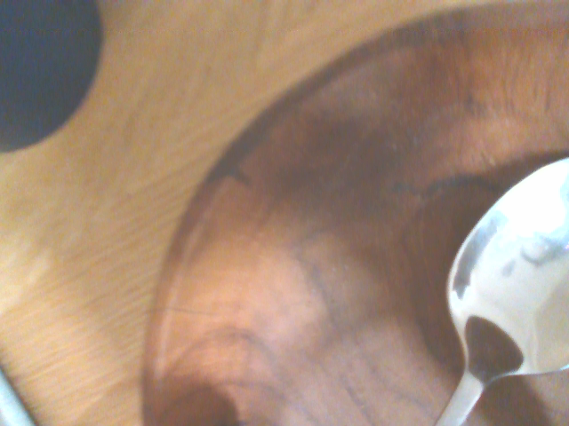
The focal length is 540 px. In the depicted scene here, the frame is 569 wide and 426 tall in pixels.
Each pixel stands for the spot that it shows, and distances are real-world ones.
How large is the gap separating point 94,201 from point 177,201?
1.26 inches

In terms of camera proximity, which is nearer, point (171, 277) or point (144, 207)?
point (171, 277)

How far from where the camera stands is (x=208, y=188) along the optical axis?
0.14 m

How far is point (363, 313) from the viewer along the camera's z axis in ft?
0.54

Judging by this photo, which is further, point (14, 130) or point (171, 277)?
point (14, 130)

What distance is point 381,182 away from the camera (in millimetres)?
162

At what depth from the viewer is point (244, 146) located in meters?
0.14

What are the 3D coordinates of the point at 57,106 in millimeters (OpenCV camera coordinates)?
(-82, -37, 195)

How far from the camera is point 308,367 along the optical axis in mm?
161

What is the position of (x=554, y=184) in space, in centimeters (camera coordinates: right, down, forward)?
(7.5, -0.7, 15.2)

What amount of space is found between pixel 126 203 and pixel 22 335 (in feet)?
0.20

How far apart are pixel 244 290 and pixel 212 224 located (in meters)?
0.03

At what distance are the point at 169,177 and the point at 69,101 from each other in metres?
0.05

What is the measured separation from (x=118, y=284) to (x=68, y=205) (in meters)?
0.04

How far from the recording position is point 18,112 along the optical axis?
184 millimetres

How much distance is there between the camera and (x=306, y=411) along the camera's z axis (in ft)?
0.52

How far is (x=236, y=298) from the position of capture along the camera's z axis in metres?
0.15

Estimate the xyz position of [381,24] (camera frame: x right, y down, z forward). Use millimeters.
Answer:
(32, -61, 179)

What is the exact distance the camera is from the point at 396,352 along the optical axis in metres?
0.16

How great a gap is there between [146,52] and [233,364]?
0.383 ft
